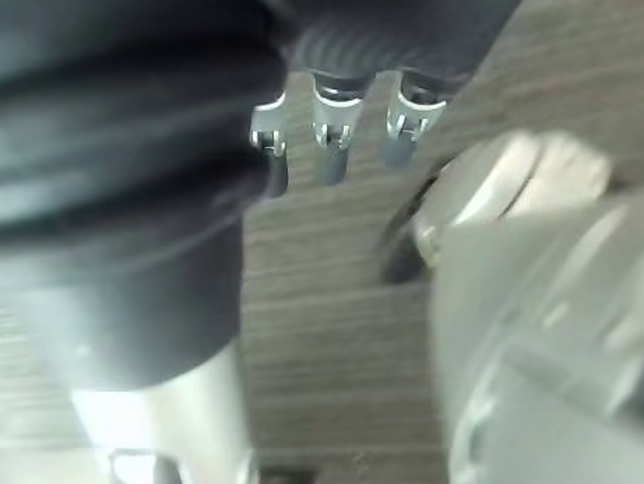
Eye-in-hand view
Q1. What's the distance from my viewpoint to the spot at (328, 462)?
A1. 0.65 metres.

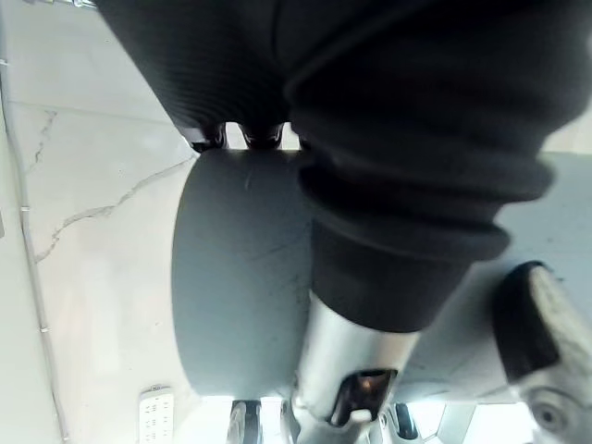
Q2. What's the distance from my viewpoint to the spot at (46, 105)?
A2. 0.40 metres.

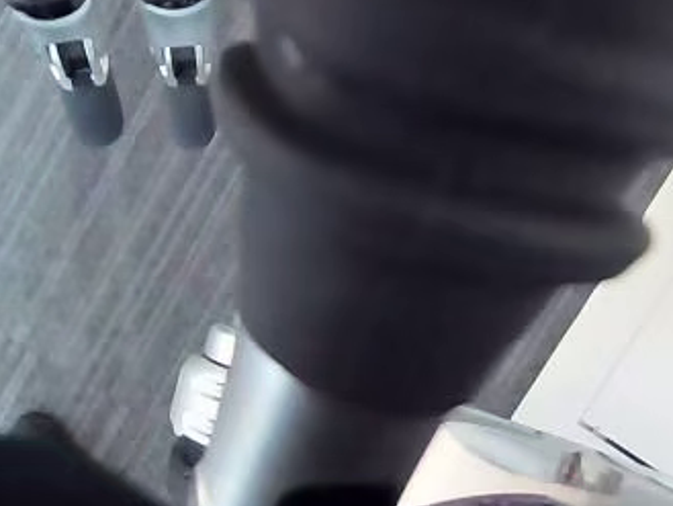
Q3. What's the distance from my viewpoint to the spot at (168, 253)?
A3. 0.57 metres.

